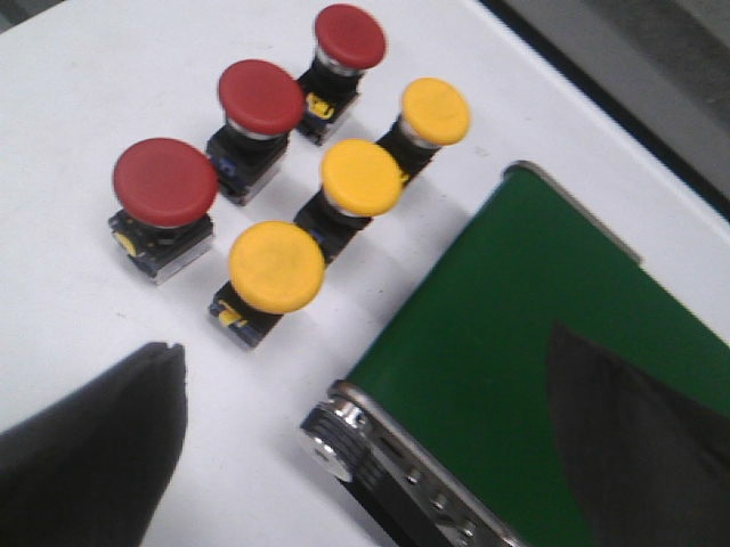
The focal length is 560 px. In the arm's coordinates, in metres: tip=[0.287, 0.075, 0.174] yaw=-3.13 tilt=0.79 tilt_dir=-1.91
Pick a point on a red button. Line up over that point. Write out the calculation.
Red button: at (165, 179)
Spot straight below the gripper: (236, 441)
Offset right in the picture ≈ -0.048 m
Offset up in the picture ≈ 0.092 m
Picture right, in the arm's axes = (cos(yaw), sin(yaw)) = (cos(-3.13), sin(-3.13)) = (-1.000, -0.012)
Picture up, in the arm's axes = (-sin(yaw), cos(yaw)) = (0.012, -1.000)
Move = offset right * picture right + offset up * picture up = -0.048 * (-1.000, -0.012) + 0.092 * (0.012, -1.000) = (0.049, -0.091) m
Goal = tip + move = (0.287, 0.075) + (0.049, -0.091) = (0.336, -0.016) m
Length of the move = sqrt(0.049^2 + (-0.091)^2) = 0.103 m
Lined up before moving (within 0.02 m)? 0.103 >= 0.02, so no
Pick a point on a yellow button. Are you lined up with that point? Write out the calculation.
Yellow button: at (277, 261)
Spot straight below the gripper: (236, 441)
Offset right in the picture ≈ -0.002 m
Offset up in the picture ≈ 0.064 m
Picture right, in the arm's axes = (cos(yaw), sin(yaw)) = (cos(-3.13), sin(-3.13)) = (-1.000, -0.012)
Picture up, in the arm's axes = (-sin(yaw), cos(yaw)) = (0.012, -1.000)
Move = offset right * picture right + offset up * picture up = -0.002 * (-1.000, -0.012) + 0.064 * (0.012, -1.000) = (0.003, -0.064) m
Goal = tip + move = (0.287, 0.075) + (0.003, -0.064) = (0.290, 0.011) m
Length of the move = sqrt(0.003^2 + (-0.064)^2) = 0.064 m
Lined up (within 0.02 m)? 0.064 >= 0.02, so no
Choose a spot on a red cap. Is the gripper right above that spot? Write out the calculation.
Red cap: at (350, 37)
Spot straight below the gripper: (236, 441)
Offset right in the picture ≈ 0.026 m
Offset up in the picture ≈ 0.187 m
Picture right, in the arm's axes = (cos(yaw), sin(yaw)) = (cos(-3.13), sin(-3.13)) = (-1.000, -0.012)
Picture up, in the arm's axes = (-sin(yaw), cos(yaw)) = (0.012, -1.000)
Move = offset right * picture right + offset up * picture up = 0.026 * (-1.000, -0.012) + 0.187 * (0.012, -1.000) = (-0.024, -0.187) m
Goal = tip + move = (0.287, 0.075) + (-0.024, -0.187) = (0.263, -0.112) m
Length of the move = sqrt((-0.024)^2 + (-0.187)^2) = 0.189 m
Lined up (within 0.02 m)? 0.189 >= 0.02, so no
